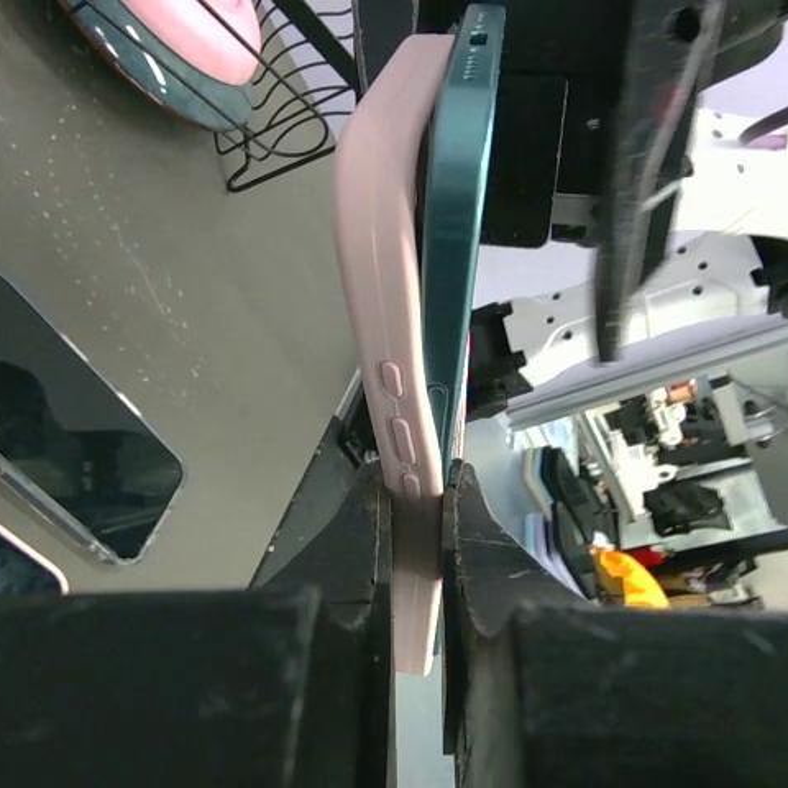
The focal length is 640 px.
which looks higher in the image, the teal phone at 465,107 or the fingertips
the teal phone at 465,107
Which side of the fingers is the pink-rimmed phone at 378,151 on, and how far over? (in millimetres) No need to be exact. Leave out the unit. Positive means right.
-6
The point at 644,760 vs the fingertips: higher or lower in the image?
lower
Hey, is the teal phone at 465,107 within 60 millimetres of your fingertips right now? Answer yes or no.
no
